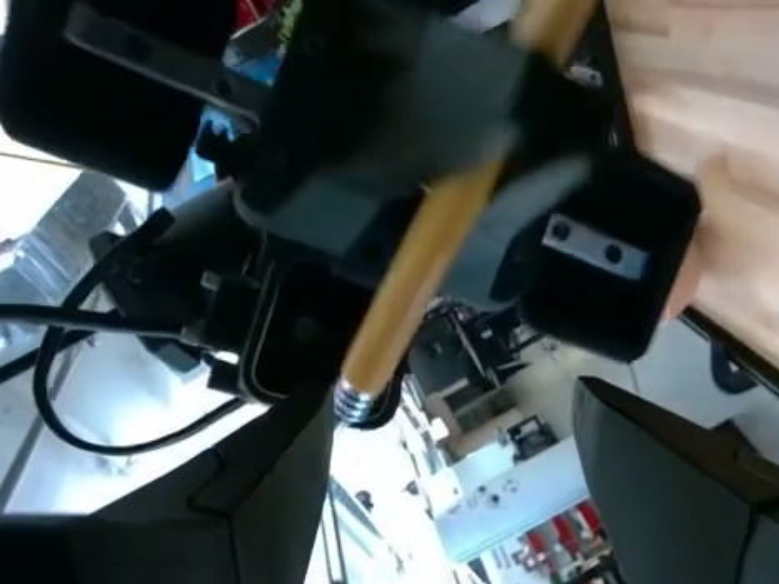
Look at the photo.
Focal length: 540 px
**Please say distance from gripper finger tip until the wooden handle at (406, 299).**
2.3 cm

